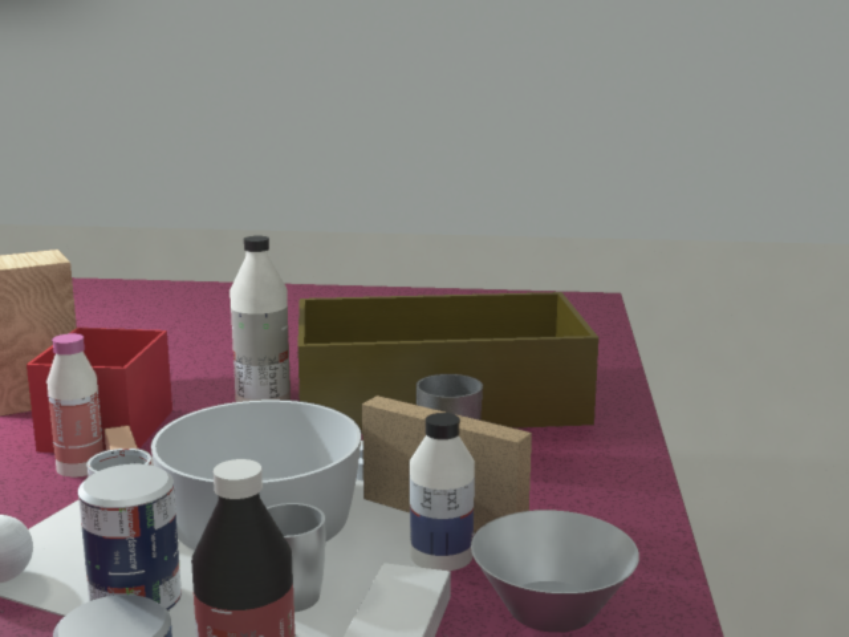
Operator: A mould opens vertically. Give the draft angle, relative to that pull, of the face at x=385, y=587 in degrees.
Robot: 90
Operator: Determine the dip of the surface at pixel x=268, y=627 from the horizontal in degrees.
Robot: 90
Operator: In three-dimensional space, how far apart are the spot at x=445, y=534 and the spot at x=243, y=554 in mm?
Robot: 299
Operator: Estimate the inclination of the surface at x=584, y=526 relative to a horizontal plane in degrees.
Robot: 60
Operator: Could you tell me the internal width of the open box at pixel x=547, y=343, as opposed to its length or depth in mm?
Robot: 178
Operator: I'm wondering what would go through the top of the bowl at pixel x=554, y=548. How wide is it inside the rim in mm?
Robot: 132
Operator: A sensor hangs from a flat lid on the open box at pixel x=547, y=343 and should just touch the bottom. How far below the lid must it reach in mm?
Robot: 101
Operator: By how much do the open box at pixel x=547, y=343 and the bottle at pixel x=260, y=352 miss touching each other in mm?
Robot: 13
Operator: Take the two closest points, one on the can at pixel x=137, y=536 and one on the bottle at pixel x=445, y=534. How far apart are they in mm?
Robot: 201
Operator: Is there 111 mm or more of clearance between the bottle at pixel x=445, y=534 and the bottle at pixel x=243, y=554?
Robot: Yep
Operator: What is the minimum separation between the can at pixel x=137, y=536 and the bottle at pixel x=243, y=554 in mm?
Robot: 137
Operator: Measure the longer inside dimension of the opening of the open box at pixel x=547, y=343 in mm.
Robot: 327
